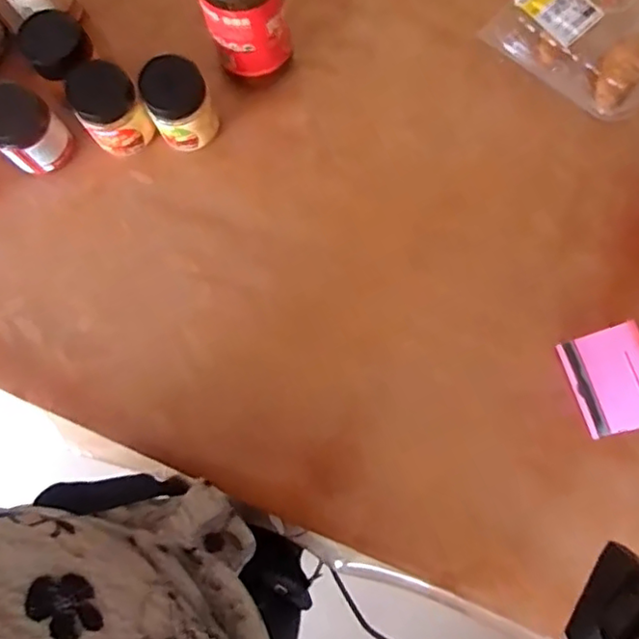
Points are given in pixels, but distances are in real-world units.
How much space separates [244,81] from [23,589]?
57.2 cm

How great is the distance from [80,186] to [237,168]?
0.584 feet

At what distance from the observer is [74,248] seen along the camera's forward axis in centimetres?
64.4

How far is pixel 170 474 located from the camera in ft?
2.00

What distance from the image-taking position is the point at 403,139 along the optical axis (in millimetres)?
636

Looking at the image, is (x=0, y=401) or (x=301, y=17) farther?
(x=301, y=17)

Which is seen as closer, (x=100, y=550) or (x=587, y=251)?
(x=100, y=550)

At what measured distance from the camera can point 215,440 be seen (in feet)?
1.99

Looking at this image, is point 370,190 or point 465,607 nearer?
point 465,607

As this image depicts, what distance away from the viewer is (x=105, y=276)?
0.63 m

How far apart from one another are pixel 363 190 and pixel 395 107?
0.11m

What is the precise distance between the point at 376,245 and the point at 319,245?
60mm

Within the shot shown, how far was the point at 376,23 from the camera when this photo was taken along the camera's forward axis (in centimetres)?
68.0

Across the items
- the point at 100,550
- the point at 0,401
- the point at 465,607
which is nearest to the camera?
the point at 100,550

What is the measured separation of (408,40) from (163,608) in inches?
24.65

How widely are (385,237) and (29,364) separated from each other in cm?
39.2

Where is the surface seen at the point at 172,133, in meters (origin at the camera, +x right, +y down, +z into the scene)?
(-0.155, -0.196, 0.618)

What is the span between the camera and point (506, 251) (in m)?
0.62

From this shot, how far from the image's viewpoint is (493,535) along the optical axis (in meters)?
0.58

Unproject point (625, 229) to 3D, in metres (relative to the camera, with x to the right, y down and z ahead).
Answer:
(0.330, -0.097, 0.613)

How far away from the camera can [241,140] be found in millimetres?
651

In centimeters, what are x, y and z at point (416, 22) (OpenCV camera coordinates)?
(11.4, -34.7, 66.9)

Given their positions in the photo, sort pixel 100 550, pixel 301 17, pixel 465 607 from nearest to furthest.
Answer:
pixel 100 550 → pixel 465 607 → pixel 301 17
